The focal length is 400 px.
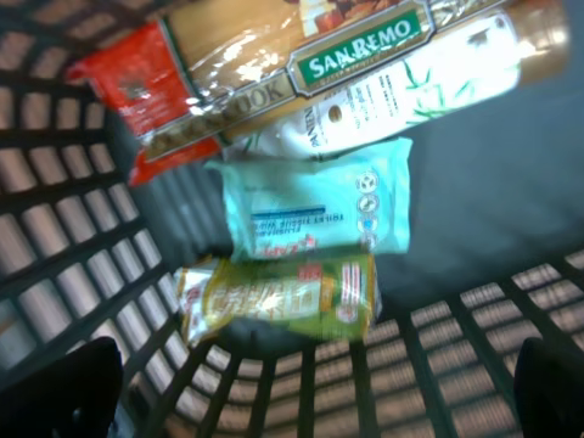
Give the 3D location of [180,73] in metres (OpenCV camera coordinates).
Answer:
(-0.061, -0.080, 0.219)

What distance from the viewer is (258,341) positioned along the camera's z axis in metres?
0.30

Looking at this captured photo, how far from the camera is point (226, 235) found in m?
0.29

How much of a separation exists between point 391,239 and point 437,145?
7.1cm

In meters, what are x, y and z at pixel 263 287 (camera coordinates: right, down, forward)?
(-0.018, 0.044, 0.255)

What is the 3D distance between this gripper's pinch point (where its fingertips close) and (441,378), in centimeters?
14.9

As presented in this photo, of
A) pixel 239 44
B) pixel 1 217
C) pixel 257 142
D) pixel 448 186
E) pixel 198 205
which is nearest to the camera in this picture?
pixel 1 217

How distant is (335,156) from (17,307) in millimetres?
181

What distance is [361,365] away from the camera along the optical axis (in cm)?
24.5

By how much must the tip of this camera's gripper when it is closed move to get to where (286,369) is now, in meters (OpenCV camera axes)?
(-0.007, 0.069, 0.176)

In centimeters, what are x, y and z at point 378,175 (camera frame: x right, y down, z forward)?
(5.5, -2.7, 24.7)

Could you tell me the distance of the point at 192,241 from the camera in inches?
11.66

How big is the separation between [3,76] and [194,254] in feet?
0.51

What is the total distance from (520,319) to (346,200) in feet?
0.41

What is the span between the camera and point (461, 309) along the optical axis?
9.99 inches

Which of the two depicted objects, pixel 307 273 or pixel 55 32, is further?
pixel 307 273

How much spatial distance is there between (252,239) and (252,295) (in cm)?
3.6

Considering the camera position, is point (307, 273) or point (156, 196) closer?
point (307, 273)

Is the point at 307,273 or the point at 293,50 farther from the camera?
the point at 307,273

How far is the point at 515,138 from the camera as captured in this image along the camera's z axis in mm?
256

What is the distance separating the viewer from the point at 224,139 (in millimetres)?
234

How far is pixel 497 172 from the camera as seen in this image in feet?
0.86

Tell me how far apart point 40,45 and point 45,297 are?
123 millimetres

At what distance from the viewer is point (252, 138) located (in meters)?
0.24

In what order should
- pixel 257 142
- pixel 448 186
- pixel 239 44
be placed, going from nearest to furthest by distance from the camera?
pixel 239 44 → pixel 257 142 → pixel 448 186

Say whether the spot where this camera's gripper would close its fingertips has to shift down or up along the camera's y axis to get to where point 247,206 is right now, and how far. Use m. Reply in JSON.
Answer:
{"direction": "up", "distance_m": 0.042}

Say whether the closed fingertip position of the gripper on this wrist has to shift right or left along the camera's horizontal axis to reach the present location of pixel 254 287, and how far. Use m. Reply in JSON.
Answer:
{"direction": "left", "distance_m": 0.027}
